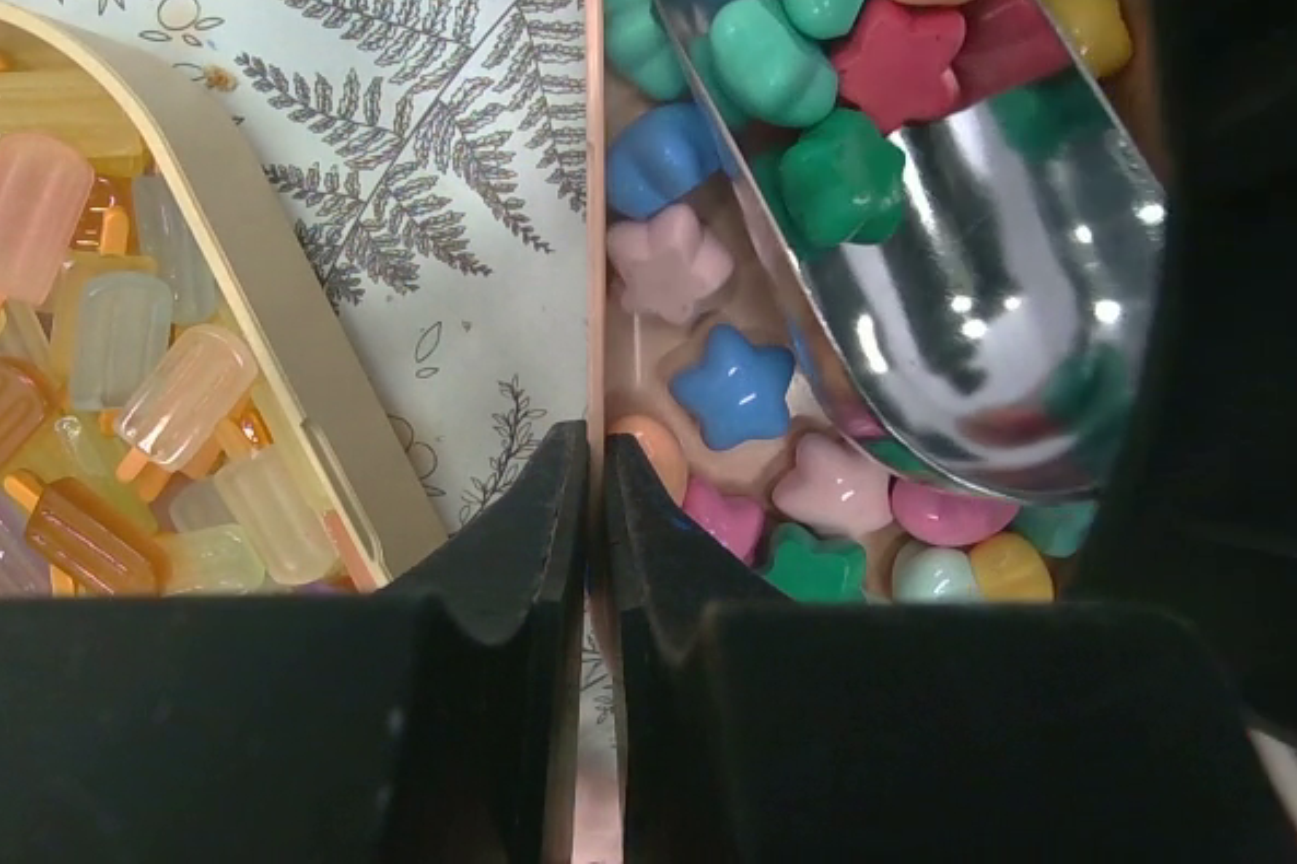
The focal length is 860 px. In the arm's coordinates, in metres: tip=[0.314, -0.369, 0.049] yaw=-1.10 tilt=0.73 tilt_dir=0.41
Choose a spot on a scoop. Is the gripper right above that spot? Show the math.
Scoop: at (972, 296)
Spot straight below the gripper: (596, 450)
Error right in the picture ~ 0.060 m
Error up in the picture ~ 0.028 m
Picture right, in the arm's axes = (cos(yaw), sin(yaw)) = (cos(-1.10), sin(-1.10)) = (0.454, -0.891)
Picture up, in the arm's axes = (-sin(yaw), cos(yaw)) = (0.891, 0.454)
Move = error right * picture right + error up * picture up = 0.060 * (0.454, -0.891) + 0.028 * (0.891, 0.454) = (0.052, -0.041) m
New position = tip + move = (0.314, -0.369) + (0.052, -0.041) = (0.366, -0.410) m
Length of the move = sqrt(0.052**2 + (-0.041)**2) = 0.066 m
Lined up (within 0.02 m)? 0.066 >= 0.02, so no
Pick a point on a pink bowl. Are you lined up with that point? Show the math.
Pink bowl: at (598, 143)
Spot straight below the gripper: (596, 450)
Error right in the picture ~ -0.001 m
Error up in the picture ~ 0.052 m
Picture right, in the arm's axes = (cos(yaw), sin(yaw)) = (cos(-1.10), sin(-1.10)) = (0.454, -0.891)
Picture up, in the arm's axes = (-sin(yaw), cos(yaw)) = (0.891, 0.454)
Move = error right * picture right + error up * picture up = -0.001 * (0.454, -0.891) + 0.052 * (0.891, 0.454) = (0.046, 0.024) m
New position = tip + move = (0.314, -0.369) + (0.046, 0.024) = (0.360, -0.345) m
Length of the move = sqrt(0.046**2 + 0.024**2) = 0.052 m
Lined up (within 0.02 m)? 0.052 >= 0.02, so no
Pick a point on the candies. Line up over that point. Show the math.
Candies: at (840, 176)
Spot straight below the gripper: (596, 450)
Error right in the picture ~ 0.038 m
Error up in the picture ~ 0.047 m
Picture right, in the arm's axes = (cos(yaw), sin(yaw)) = (cos(-1.10), sin(-1.10)) = (0.454, -0.891)
Picture up, in the arm's axes = (-sin(yaw), cos(yaw)) = (0.891, 0.454)
Move = error right * picture right + error up * picture up = 0.038 * (0.454, -0.891) + 0.047 * (0.891, 0.454) = (0.059, -0.013) m
New position = tip + move = (0.314, -0.369) + (0.059, -0.013) = (0.373, -0.382) m
Length of the move = sqrt(0.059**2 + (-0.013)**2) = 0.060 m
Lined up before the move (within 0.02 m)? 0.060 >= 0.02, so no
